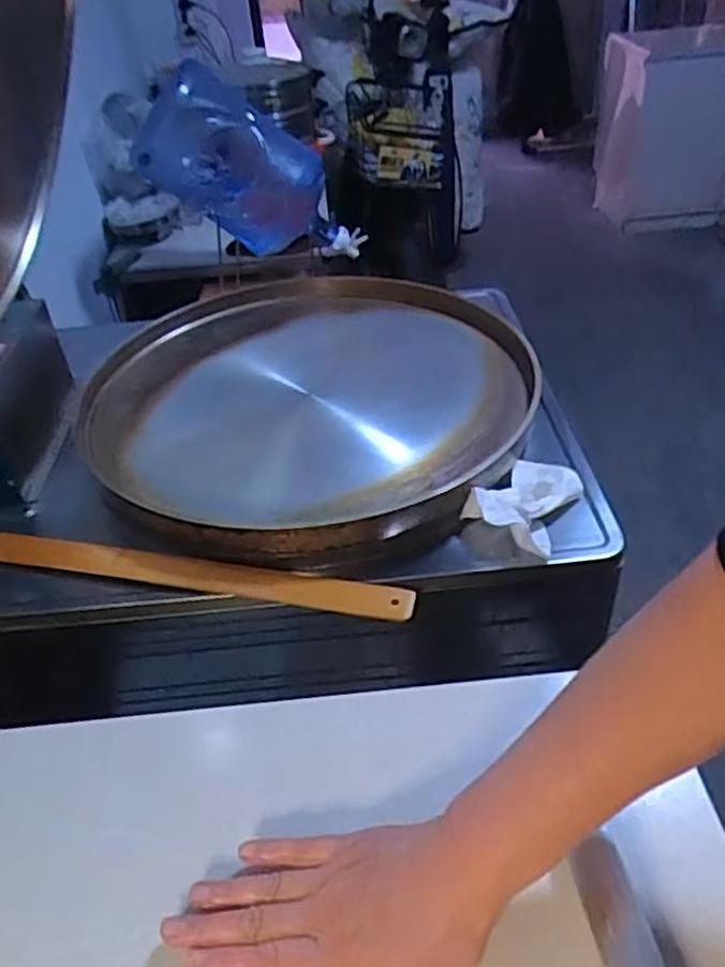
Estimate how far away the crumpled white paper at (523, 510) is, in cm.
81.2
